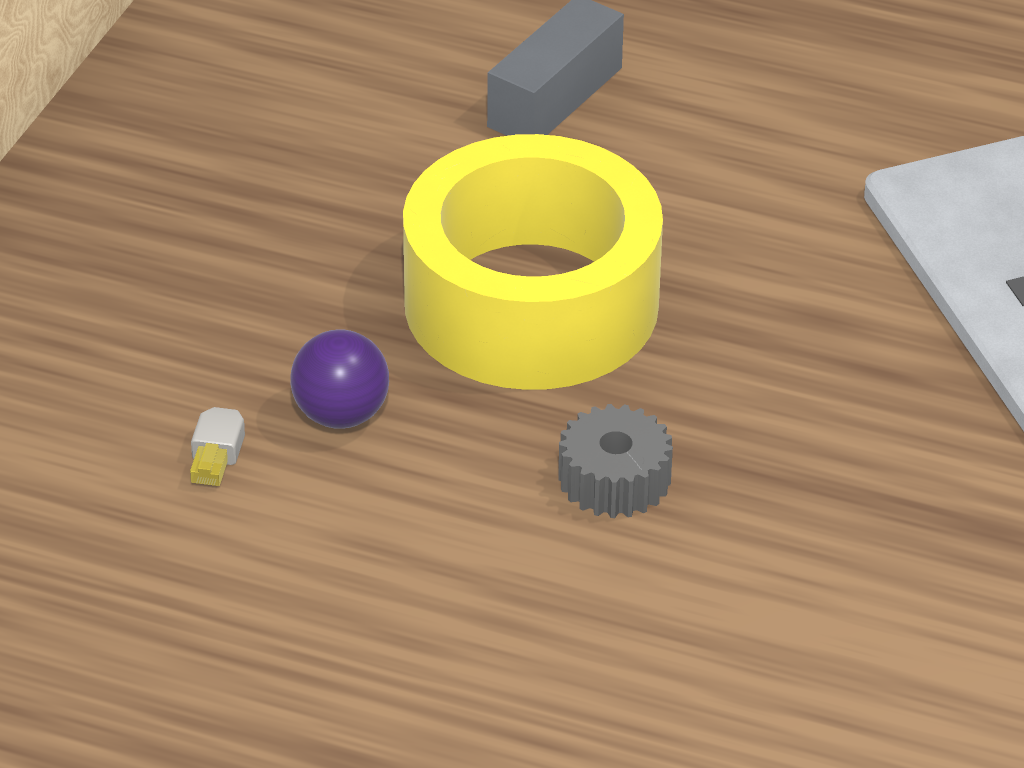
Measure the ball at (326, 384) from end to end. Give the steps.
Actual span ≈ 3.9 cm
Edge pixels: (295, 400), (383, 357)
Span in the image = √((383 − 295)² + (400 − 357)²) = 98 px
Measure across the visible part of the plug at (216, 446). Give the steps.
Actual span ≈ 2.0 cm
Edge pixels: (191, 443), (239, 449)
Span in the image = √((239 − 191)² + (449 − 443)²) = 48 px
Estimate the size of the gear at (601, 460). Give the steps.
Actual span ≈ 4.4 cm
Edge pixels: (559, 459), (671, 463)
Span in the image = √((671 − 559)² + (463 − 459)²) = 112 px
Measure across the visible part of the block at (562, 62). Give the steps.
Actual span ≈ 7.9 cm
Edge pixels: (489, 127), (620, 13)
Span in the image = √((620 − 489)² + (127 − 13)²) = 174 px
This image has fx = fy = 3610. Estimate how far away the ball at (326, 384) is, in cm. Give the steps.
Depth = focal length × actual span ÷ span in the image = 3610 × 3.9 ÷ 98 = 143.7 cm
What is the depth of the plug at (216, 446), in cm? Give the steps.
Depth = focal length × actual span ÷ span in the image = 3610 × 2.0 ÷ 48 = 150.4 cm
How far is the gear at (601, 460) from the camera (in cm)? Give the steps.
Depth = focal length × actual span ÷ span in the image = 3610 × 4.4 ÷ 112 = 141.8 cm
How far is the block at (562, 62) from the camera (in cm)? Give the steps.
Depth = focal length × actual span ÷ span in the image = 3610 × 7.9 ÷ 174 = 163.9 cm
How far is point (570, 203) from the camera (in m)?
1.528
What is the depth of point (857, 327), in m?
1.511
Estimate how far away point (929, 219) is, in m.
1.544
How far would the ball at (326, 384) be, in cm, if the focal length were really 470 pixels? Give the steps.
Depth = focal length × actual span ÷ span in the image = 470 × 3.9 ÷ 98 = 18.7 cm
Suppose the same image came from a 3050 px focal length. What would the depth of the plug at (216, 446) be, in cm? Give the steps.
Depth = focal length × actual span ÷ span in the image = 3050 × 2.0 ÷ 48 = 127.1 cm
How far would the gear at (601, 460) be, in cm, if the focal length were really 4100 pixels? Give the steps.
Depth = focal length × actual span ÷ span in the image = 4100 × 4.4 ÷ 112 = 161.1 cm
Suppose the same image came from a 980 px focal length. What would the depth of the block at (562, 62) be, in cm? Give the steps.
Depth = focal length × actual span ÷ span in the image = 980 × 7.9 ÷ 174 = 44.5 cm
